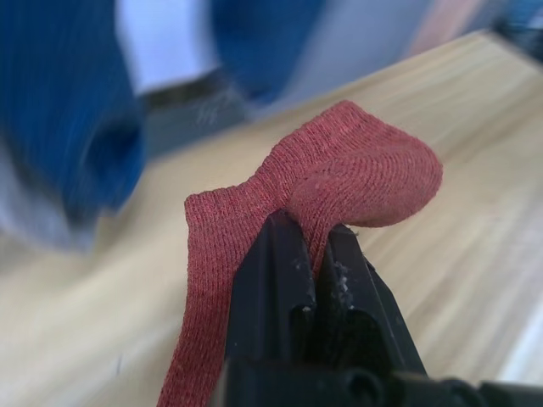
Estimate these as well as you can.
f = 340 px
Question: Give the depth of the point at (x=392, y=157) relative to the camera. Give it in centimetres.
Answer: roughly 8.8 centimetres

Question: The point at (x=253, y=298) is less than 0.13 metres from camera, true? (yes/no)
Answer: yes

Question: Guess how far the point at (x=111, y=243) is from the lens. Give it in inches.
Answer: roughly 7.7 inches

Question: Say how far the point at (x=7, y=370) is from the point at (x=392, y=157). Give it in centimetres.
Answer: roughly 19.5 centimetres

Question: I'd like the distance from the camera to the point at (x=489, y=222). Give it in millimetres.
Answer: roughly 251 millimetres

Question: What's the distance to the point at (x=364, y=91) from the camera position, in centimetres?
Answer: roughly 34.1 centimetres

